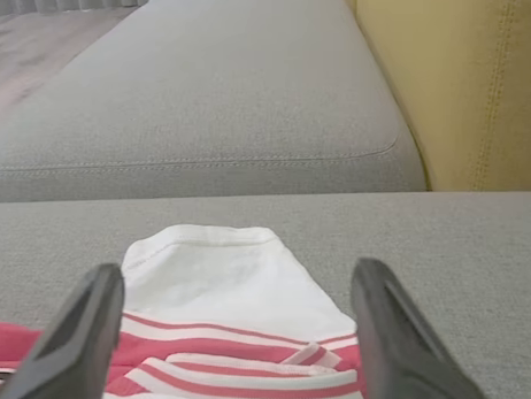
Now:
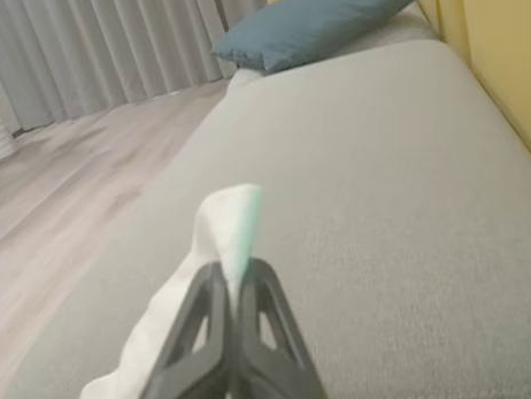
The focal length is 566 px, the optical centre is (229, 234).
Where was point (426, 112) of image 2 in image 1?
[312, 27]
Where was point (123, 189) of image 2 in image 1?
[31, 84]
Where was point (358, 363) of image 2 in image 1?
[238, 136]
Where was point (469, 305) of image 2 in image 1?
[312, 114]
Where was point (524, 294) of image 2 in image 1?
[346, 114]
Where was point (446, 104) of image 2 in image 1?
[327, 25]
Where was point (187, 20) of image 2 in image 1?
out of view
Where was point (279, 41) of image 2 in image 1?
out of view
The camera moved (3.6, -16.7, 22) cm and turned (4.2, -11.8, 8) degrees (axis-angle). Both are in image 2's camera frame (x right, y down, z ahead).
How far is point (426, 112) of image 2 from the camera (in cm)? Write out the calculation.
Match in image 1: (312, 27)
Lens distortion: small
With the camera's turn undone = (312, 27) rotated by (-4.2, 11.8, -8) degrees = (404, 46)
Disparity in y = 46 - 112 = -66 px
Pixels from centre = 46 - 234 = -188 px
Depth = (focal length * move down - pixels from centre * move ahead) / disparity = (566 * (-16.7) - (-188) * 22) / (-66) = (-9452.2 - (-4136)) / (-66) = -5316.2 / (-66) = 80.5 cm
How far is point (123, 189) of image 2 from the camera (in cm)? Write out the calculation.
Match in image 1: (31, 84)
Lens distortion: small
With the camera's turn undone = (31, 84) rotated by (-4.2, 11.8, -8) degrees = (142, 153)
Disparity in y = 153 - 189 = -36 px
Pixels from centre = 153 - 234 = -81 px
Depth = (focal length * move down - pixels from centre * move ahead) / disparity = (566 * (-16.7) - (-81) * 22) / (-36) = (-9452.2 - (-1782)) / (-36) = -7670.2 / (-36) = 213.1 cm
